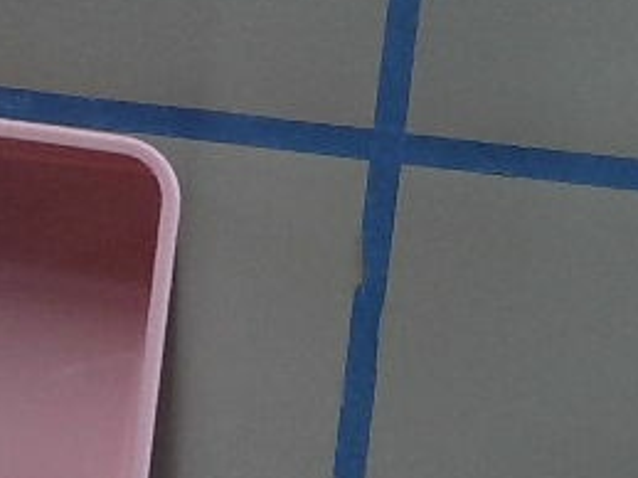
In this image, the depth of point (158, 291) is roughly 27 cm.
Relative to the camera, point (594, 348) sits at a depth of 38 cm.
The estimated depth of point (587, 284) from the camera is 38 cm.
